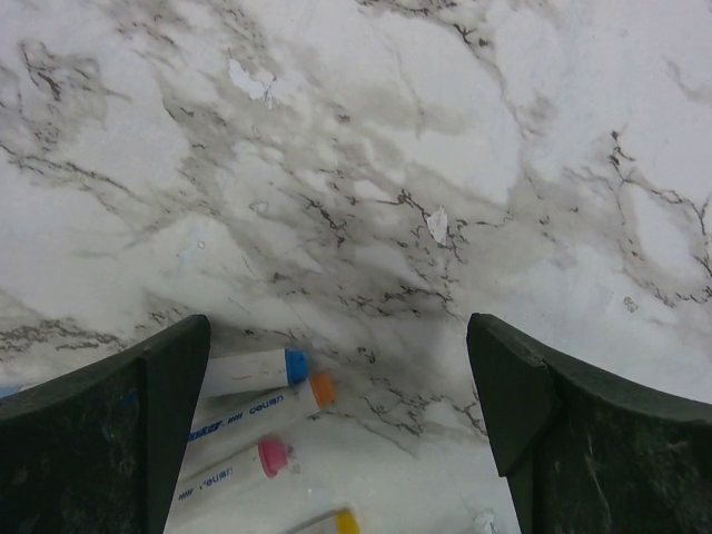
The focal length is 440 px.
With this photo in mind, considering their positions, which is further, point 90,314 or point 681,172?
point 681,172

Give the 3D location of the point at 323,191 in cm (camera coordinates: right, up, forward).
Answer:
(-1.3, 2.8, 15.8)

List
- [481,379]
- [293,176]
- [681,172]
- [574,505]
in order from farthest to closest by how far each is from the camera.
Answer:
[681,172] > [293,176] > [481,379] > [574,505]

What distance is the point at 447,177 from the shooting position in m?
0.166

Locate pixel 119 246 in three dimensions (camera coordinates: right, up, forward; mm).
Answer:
(-81, 8, 148)

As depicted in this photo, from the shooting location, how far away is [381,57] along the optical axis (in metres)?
0.158

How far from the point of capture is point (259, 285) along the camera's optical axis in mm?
156

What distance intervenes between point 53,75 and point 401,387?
16.1 cm

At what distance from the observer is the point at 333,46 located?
15.5cm

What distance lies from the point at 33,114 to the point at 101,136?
21 millimetres

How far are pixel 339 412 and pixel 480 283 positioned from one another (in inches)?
2.87

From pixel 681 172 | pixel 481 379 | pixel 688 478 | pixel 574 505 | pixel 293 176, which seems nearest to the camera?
pixel 688 478

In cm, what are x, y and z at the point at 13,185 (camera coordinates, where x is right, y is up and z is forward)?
(-11.2, 2.7, 14.1)

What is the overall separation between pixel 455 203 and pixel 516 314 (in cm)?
5.1

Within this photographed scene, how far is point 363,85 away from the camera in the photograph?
0.158m

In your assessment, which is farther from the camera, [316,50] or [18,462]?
[316,50]

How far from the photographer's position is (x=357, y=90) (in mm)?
158

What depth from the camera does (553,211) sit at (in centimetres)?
17.4

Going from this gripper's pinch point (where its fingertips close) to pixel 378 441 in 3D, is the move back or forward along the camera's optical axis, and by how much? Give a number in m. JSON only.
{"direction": "forward", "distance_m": 0.018}

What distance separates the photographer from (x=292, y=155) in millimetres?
155

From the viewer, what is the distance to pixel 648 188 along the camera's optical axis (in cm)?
18.0

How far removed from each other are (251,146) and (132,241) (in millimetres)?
52

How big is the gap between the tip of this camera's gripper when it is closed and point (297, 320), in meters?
0.018

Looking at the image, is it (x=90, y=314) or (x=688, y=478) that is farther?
(x=90, y=314)

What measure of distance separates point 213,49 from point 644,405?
0.158 metres

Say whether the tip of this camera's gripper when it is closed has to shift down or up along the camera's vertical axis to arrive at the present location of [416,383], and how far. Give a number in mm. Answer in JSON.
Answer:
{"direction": "down", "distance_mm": 26}

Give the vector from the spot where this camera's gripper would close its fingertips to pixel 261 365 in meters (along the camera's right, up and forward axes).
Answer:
(-0.027, -0.015, 0.003)
